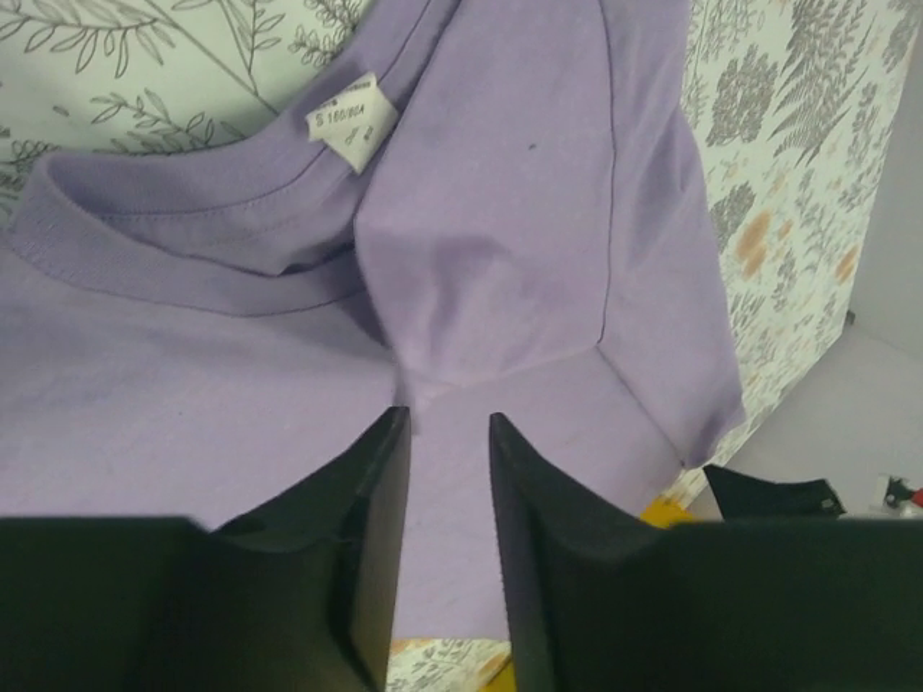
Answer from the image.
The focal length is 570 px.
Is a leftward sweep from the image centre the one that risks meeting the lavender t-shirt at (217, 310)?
yes
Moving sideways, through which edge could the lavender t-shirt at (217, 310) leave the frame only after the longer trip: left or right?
right
